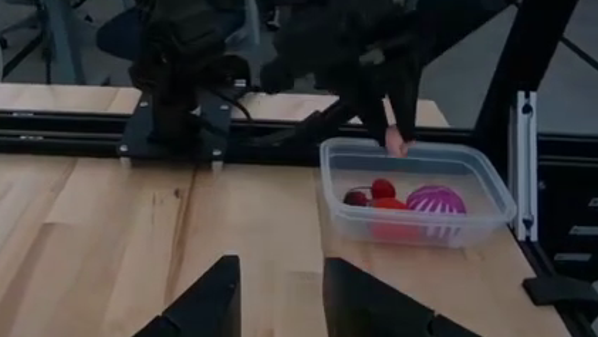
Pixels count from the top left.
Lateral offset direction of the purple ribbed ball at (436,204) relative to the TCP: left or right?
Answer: Right
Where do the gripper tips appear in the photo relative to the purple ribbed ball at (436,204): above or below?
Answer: Below
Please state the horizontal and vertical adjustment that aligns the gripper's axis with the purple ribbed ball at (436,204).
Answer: Right 0.175 meters and down 0.095 meters
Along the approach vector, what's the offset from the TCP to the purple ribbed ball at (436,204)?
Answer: 0.312 meters
